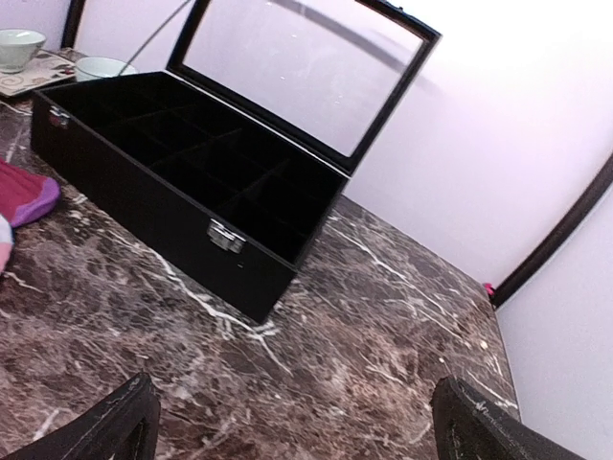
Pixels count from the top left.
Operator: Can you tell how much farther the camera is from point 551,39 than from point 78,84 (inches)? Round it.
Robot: 3 inches
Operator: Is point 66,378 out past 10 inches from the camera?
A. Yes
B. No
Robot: B
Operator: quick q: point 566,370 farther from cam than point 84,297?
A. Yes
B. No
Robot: A
